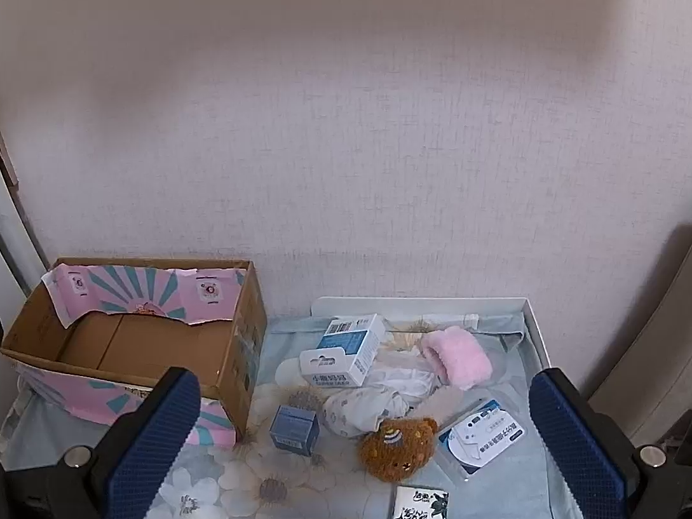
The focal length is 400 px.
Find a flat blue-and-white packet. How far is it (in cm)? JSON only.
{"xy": [480, 434], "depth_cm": 33.9}
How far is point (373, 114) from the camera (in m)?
0.33
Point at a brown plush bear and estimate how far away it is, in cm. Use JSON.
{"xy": [398, 447], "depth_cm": 32.4}
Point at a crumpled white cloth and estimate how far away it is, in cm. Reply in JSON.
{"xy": [382, 399], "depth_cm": 34.7}
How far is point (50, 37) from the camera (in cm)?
28.1
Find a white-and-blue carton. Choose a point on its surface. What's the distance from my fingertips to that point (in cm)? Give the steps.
Where the fingertips would meet: at (361, 361), depth ≈ 12.9 cm
White-and-blue carton: at (347, 349), depth ≈ 40.3 cm
Forward = object depth - fingertip depth = 40.3 - 12.9 = 27.4 cm
Right of the fingertips ≈ -1.2 cm
Down from the fingertips ≈ 6.4 cm
Total distance = sqrt(forward^2 + right^2 + down^2) = sqrt(27.4^2 + (-1.2)^2 + 6.4^2) = 28.2 cm
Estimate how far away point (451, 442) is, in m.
0.33
